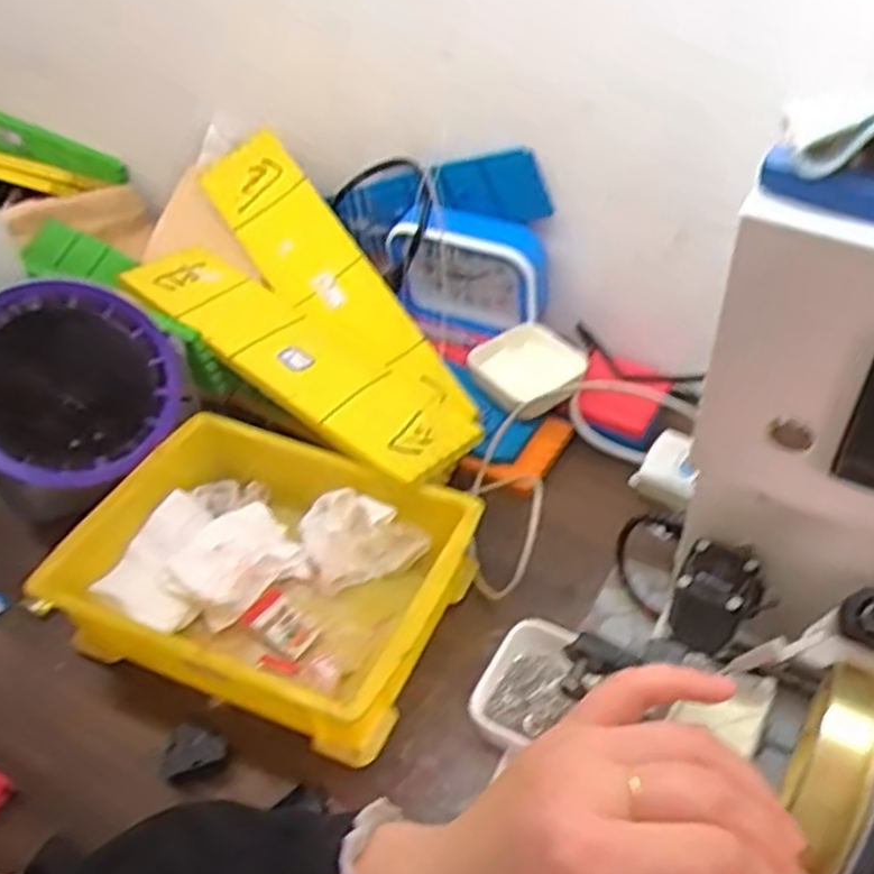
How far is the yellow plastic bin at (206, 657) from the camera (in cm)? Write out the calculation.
Opposite edges: (37, 565), (397, 718)
True size ≈ 26.7 cm
Size in the image = √((397 - 37)² + (718 - 565)²) = 391 px
Focal length ≈ 840 px
Depth = focal length × true size / size in the image = 840 × 26.7 / 391 = 57.4 cm
